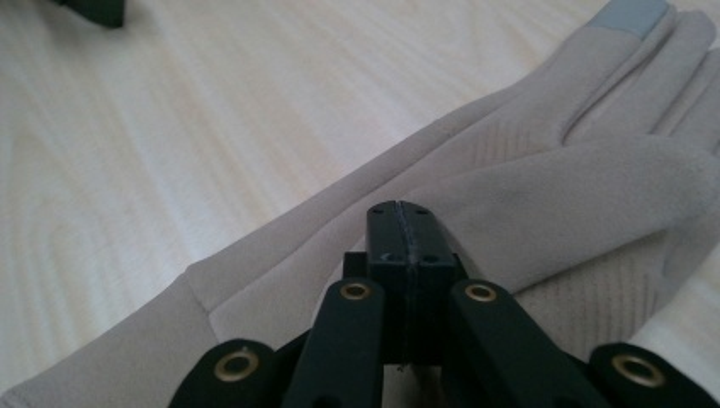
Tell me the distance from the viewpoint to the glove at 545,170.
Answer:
~9.9cm.
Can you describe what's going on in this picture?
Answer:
A beige-grey glove is lying on a pale surface with a wood-grain look. The gripper's black jaws, fitted with brass-coloured rings, are closed in front of it. Part of a dark object shows in the top left corner.
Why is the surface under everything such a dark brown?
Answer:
It isn't dark brown; it's a pale, cream-coloured surface with a wood-grain pattern.
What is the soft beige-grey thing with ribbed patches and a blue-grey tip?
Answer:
It's a fabric glove.
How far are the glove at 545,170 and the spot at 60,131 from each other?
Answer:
~18.4cm.
